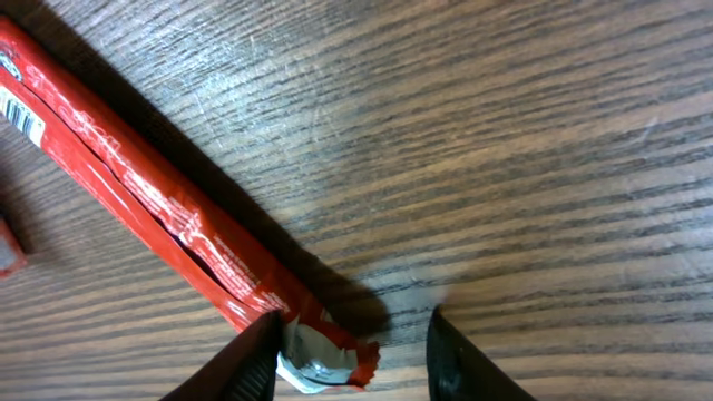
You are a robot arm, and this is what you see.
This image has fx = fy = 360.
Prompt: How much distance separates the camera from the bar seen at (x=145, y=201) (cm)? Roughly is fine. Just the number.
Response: 9

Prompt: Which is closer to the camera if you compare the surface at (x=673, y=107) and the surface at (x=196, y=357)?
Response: surface at (x=673, y=107)

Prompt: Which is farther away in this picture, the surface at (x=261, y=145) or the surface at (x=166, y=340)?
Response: surface at (x=166, y=340)

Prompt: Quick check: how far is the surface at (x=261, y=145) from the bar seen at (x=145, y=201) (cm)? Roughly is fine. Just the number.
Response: 3

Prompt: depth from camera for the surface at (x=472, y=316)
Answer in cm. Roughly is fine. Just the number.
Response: 9

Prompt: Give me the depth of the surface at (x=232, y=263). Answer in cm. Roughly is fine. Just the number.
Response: 9

